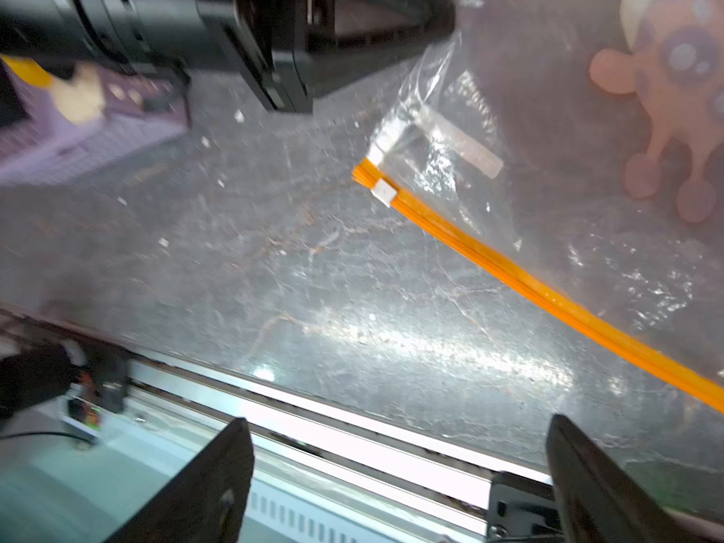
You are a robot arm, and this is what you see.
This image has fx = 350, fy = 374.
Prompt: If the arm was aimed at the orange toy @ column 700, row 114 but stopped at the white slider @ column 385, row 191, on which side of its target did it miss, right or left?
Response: left

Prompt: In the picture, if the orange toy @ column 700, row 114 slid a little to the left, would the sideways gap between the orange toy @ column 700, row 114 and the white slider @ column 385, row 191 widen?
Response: no

